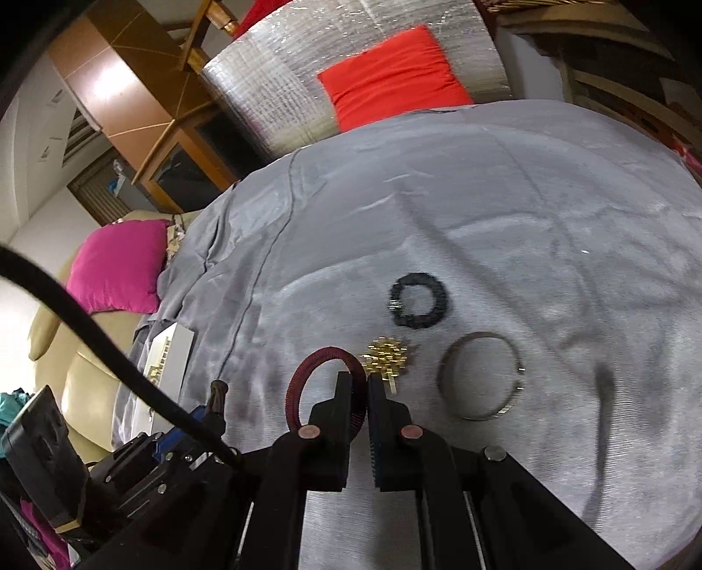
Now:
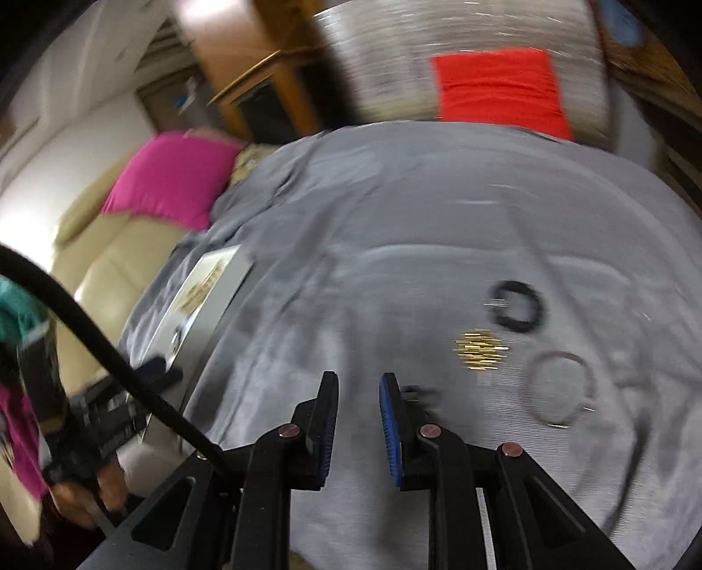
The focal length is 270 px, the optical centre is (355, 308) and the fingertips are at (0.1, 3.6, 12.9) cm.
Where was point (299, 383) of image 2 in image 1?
[242, 434]
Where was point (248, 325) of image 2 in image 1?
[198, 391]
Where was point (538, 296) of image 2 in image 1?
[437, 281]
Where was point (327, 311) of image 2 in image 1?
[255, 360]
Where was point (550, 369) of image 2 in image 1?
[465, 356]
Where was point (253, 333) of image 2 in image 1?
[203, 398]
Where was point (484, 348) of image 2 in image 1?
[389, 355]
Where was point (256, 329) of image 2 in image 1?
[204, 394]
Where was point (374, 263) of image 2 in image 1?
[287, 300]
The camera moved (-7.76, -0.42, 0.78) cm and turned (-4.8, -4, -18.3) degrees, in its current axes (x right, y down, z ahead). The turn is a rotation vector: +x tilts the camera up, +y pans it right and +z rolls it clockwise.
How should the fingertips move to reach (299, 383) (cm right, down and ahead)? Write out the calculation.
In image 1: (242, 434)
Lens distortion: too large to triangulate
Depth by eye ~ 25.5 cm
Right of the camera ~ -5.5 cm
Down from the camera ~ 7.5 cm
From the fingertips = (right, down, depth) - fingertips = (-5.5, 7.5, 25.5) - (0.1, 3.6, 12.9) = (-5.6, 3.9, 12.6) cm
Between the fingers? no
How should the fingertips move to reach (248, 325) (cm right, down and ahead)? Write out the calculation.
In image 1: (198, 391)
Lens distortion: too large to triangulate
Depth by eye ~ 33.4 cm
Right of the camera ~ -13.9 cm
Down from the camera ~ 2.2 cm
From the fingertips = (right, down, depth) - fingertips = (-13.9, 2.2, 33.4) - (0.1, 3.6, 12.9) = (-14.0, -1.4, 20.5) cm
Between the fingers? no
